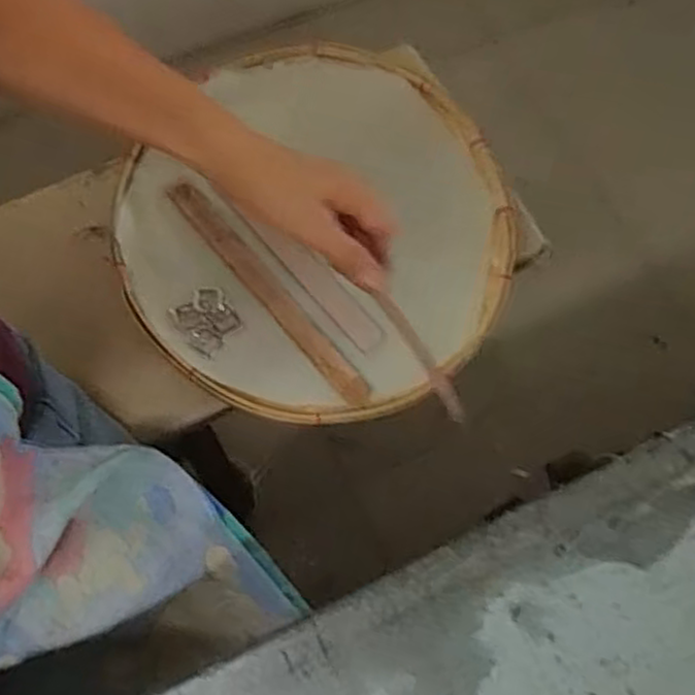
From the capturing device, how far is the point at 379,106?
673mm

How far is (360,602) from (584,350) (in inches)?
35.01

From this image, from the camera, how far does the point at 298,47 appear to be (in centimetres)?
66.8

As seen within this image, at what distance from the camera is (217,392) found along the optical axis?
0.57 metres

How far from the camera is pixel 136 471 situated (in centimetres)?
48.3

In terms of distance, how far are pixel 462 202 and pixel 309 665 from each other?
0.44 m

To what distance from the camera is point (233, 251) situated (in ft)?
2.04

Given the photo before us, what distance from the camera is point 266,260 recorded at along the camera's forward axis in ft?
2.04

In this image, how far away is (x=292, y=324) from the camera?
61.2cm

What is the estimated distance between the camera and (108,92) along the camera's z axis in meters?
0.38

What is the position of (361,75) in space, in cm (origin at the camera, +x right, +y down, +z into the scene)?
(1.1, -25.1, 67.3)

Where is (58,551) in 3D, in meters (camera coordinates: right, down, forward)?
(-0.179, 0.124, 0.454)

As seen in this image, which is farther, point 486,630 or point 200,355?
point 200,355

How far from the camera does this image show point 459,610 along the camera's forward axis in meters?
0.35

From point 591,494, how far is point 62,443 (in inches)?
12.59

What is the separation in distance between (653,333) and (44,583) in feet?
3.18

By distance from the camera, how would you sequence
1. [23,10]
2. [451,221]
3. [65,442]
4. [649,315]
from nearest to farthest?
[23,10] → [65,442] → [451,221] → [649,315]

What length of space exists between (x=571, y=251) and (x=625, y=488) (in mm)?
856

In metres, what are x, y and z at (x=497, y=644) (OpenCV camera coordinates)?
(0.064, 0.131, 0.352)

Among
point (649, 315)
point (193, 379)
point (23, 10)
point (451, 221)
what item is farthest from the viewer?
point (649, 315)

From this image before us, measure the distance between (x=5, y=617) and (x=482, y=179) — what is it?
1.646ft

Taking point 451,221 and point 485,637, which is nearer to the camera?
point 485,637
